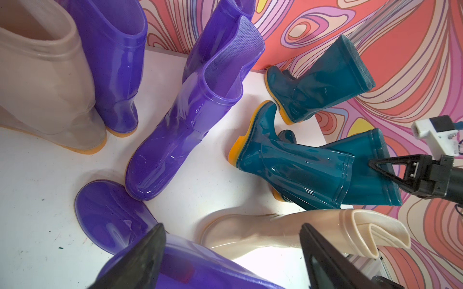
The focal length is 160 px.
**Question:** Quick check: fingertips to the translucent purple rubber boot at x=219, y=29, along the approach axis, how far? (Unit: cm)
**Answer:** The translucent purple rubber boot at x=219, y=29: 25.8 cm.

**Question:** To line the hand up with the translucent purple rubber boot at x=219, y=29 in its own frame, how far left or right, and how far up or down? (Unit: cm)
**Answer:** Move 2.1 cm to the left and 12.3 cm up.

